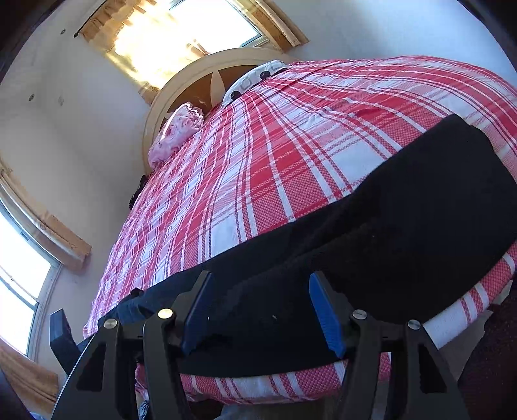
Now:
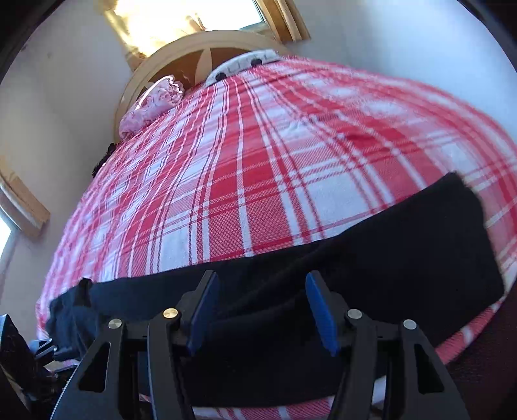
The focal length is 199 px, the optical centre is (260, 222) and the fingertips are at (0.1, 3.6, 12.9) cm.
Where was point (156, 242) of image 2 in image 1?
[206, 235]
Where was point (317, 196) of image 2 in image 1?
[341, 162]
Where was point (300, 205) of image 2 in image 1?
[328, 173]
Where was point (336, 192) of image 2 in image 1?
[356, 156]
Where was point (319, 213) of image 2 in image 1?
[345, 174]
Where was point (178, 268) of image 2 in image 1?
[228, 250]
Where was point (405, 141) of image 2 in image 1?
[407, 104]
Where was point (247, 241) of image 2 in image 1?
[288, 211]
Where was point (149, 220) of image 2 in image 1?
[196, 221]
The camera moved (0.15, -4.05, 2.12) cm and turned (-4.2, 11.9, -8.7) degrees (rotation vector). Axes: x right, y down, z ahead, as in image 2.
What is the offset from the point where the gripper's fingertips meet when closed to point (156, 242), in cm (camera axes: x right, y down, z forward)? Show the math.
Match in image 1: (206, 235)
Lens distortion: too large to triangulate
Estimated depth ≈ 21.6 cm
Right of the camera ≈ -12.5 cm
Down from the camera ≈ 2.4 cm
Offset = (right, down, depth) - fingertips = (-12.5, 2.4, 21.6) - (0.1, 3.6, 12.9) = (-12.6, -1.2, 8.7) cm
Between the fingers? no
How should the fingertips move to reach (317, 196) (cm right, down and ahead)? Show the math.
Match in image 1: (341, 162)
Lens distortion: too large to triangulate
Estimated depth ≈ 17.1 cm
Right of the camera ≈ 5.1 cm
Down from the camera ≈ -2.4 cm
Offset = (right, down, depth) - fingertips = (5.1, -2.4, 17.1) - (0.1, 3.6, 12.9) = (5.0, -6.0, 4.2) cm
Between the fingers? no
